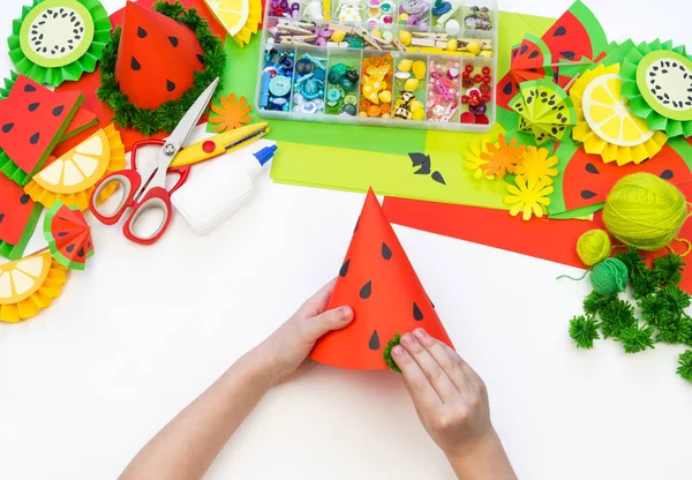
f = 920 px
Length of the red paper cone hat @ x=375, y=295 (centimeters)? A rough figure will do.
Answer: ~18 centimeters
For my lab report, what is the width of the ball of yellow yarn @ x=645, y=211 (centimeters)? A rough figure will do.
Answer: ~9 centimeters
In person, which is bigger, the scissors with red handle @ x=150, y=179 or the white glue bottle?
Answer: The scissors with red handle
